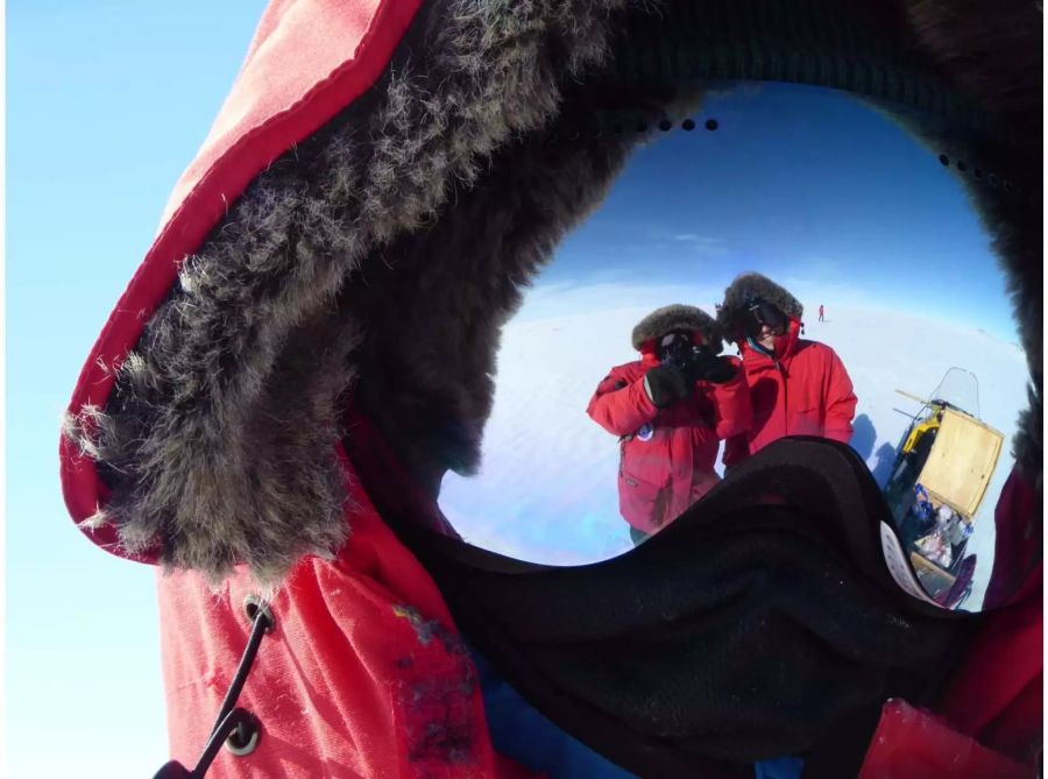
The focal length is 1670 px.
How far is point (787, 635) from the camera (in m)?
0.430
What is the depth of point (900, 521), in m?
0.429
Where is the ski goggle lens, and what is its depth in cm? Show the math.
Location: (826, 269)
Edges: (444, 479), (1021, 199)
Apparent span = √((1021 - 444)² + (479 - 199)²) = 641 px
True span ≈ 16.0 cm
Distance from the camera = focal length × true span / apparent span = 1670 × 16.0 / 641 = 41.7 cm
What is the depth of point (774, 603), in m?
0.425
